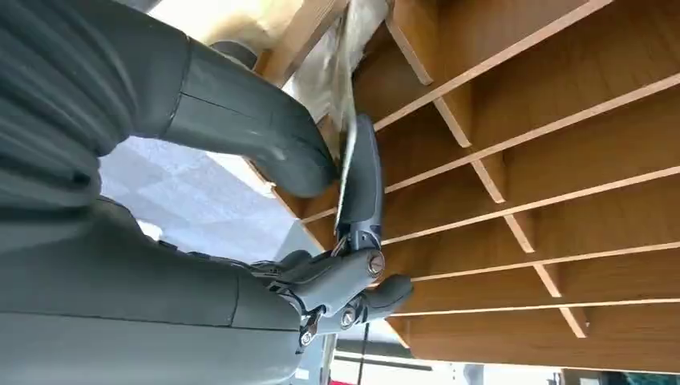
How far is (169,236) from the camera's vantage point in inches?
114.21
